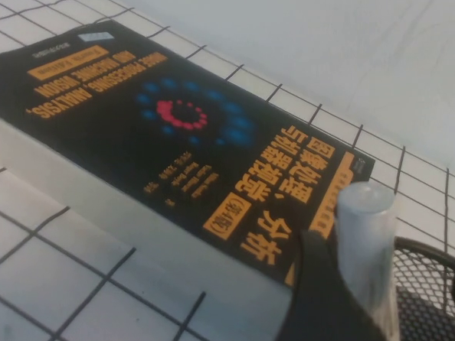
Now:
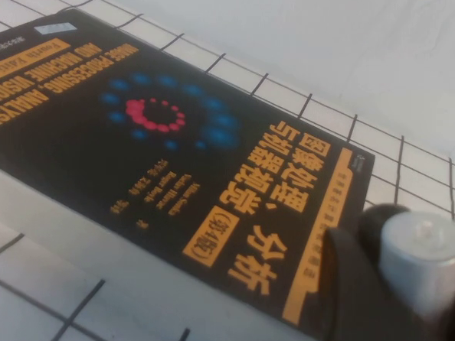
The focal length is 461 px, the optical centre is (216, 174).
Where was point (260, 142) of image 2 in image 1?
[272, 142]
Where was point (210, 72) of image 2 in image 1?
[229, 80]
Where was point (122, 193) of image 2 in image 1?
[154, 177]
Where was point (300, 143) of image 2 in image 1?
[308, 145]
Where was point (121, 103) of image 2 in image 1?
[152, 103]
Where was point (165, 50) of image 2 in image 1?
[189, 59]
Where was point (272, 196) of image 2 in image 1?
[280, 188]
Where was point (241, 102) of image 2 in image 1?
[256, 107]
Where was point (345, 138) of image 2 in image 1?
[350, 144]
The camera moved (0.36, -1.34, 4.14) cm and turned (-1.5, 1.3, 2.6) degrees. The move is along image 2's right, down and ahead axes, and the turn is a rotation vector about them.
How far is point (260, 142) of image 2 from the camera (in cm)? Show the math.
Same point in image 1: (272, 142)
Lens distortion: small
Without the rotation = (272, 142) rotated by (1.5, -1.3, -2.6) degrees = (260, 128)
Shift in y = 128 - 142 = -14 px
Pixels from centre = 128 - 174 = -46 px
Depth = (focal length * move down - pixels from centre * move ahead) / shift = (461 * (-1.34) - (-46) * 4.14) / (-14) = (-617.74 - (-190.44)) / (-14) = -427.3 / (-14) = 30.5 cm
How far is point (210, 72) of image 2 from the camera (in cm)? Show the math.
Same point in image 1: (229, 80)
Lens distortion: small
Without the rotation = (229, 80) rotated by (1.5, -1.3, -2.6) degrees = (214, 67)
Shift in y = 67 - 72 = -5 px, too small to triangulate
Depth: about 43.7 cm
